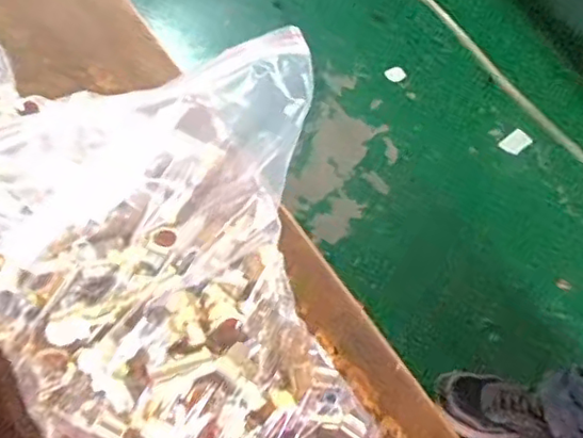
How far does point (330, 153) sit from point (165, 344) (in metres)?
0.991

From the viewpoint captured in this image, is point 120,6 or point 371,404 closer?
point 371,404

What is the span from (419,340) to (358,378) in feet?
2.578

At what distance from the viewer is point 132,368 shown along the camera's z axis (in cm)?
29.9

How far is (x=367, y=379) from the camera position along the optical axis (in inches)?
15.30

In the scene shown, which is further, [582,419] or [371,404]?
[582,419]

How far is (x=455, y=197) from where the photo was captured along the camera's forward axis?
1259mm

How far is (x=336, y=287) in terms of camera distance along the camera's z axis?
0.413m

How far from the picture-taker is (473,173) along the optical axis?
1.280 meters

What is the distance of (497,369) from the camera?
1.130 meters

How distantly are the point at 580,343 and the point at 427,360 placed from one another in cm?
26.8

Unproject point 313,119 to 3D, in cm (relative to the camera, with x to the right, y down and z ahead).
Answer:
(4.4, -19.7, 128.1)

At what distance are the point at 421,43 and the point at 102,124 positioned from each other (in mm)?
1141

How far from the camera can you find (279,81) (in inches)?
13.02

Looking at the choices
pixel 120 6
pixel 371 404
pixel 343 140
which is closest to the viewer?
pixel 371 404

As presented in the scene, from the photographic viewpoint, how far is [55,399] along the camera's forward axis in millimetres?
296

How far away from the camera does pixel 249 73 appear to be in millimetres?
325

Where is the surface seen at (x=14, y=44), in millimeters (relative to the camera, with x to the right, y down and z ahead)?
(-205, -130, 477)

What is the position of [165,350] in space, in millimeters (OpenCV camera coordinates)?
(-58, 60, 302)

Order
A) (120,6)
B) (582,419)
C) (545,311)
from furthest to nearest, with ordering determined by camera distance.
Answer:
1. (545,311)
2. (582,419)
3. (120,6)

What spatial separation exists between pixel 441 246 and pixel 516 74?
1.511ft

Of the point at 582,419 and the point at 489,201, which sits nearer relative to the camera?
the point at 582,419

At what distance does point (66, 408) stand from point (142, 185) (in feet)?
0.388
